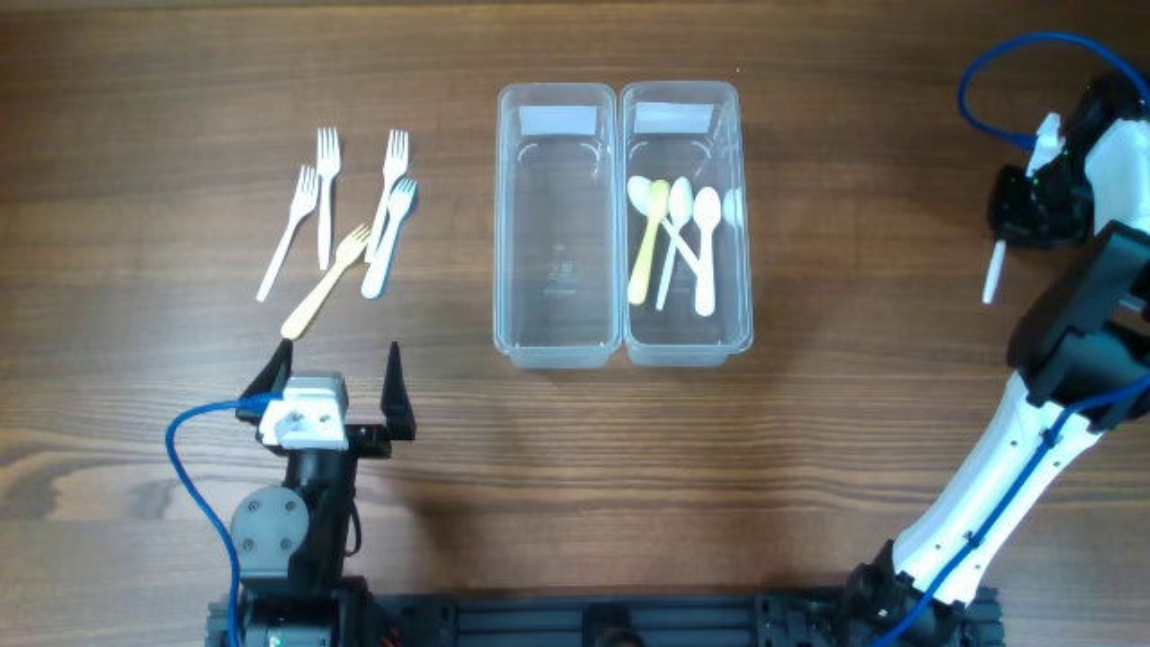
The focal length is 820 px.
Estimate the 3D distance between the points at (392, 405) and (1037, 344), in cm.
50.2
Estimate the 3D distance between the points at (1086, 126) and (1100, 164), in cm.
4.9
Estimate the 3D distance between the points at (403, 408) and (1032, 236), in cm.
68.0
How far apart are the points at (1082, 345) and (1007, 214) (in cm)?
33.8
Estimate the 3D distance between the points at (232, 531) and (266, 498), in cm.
3.1
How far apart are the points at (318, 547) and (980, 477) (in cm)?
51.2
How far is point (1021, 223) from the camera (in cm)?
87.1
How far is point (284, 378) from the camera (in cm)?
74.8
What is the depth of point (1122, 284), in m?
0.560
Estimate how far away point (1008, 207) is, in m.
0.876
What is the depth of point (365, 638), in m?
0.706
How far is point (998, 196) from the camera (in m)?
0.880
